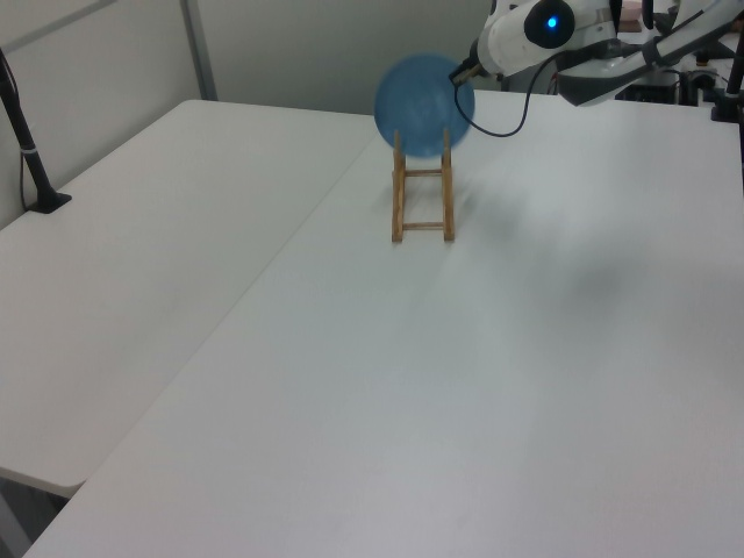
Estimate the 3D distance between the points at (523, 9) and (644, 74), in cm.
20.2
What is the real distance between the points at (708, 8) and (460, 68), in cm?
46.5
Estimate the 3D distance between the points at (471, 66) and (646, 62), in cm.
30.8
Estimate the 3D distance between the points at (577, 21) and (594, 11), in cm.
5.2
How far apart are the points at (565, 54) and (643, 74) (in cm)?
11.9
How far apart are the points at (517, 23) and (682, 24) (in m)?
0.221
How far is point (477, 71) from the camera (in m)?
1.217
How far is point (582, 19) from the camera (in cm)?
103.1
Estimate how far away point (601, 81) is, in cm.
106.5
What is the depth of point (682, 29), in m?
0.965
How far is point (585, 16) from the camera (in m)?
1.035
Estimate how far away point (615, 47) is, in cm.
107.1
